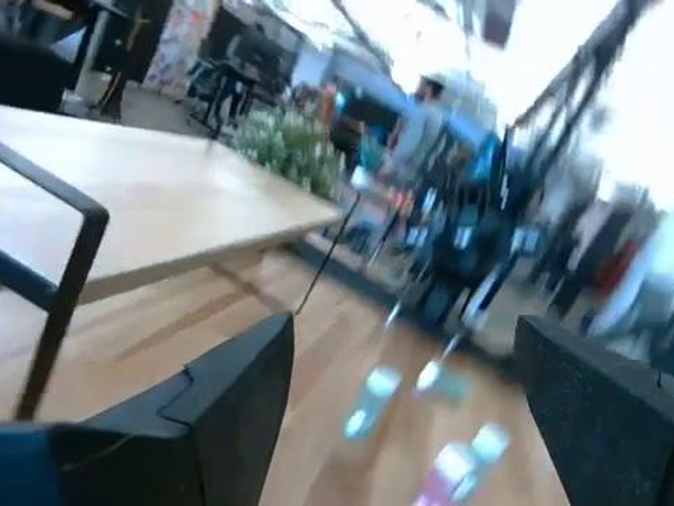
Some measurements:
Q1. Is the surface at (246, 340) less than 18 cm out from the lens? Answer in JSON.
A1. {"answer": true}

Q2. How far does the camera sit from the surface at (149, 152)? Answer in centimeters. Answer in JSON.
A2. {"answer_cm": 39.7}

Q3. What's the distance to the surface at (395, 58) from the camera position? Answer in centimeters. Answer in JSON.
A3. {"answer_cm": 384.4}

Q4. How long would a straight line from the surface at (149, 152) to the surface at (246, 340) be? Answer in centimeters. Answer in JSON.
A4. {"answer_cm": 35.4}

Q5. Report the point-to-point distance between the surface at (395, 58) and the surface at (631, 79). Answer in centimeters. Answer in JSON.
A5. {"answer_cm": 187.1}

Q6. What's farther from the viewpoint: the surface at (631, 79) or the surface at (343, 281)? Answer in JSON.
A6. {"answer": "surface at (631, 79)"}

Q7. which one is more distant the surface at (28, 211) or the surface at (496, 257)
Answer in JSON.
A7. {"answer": "surface at (496, 257)"}

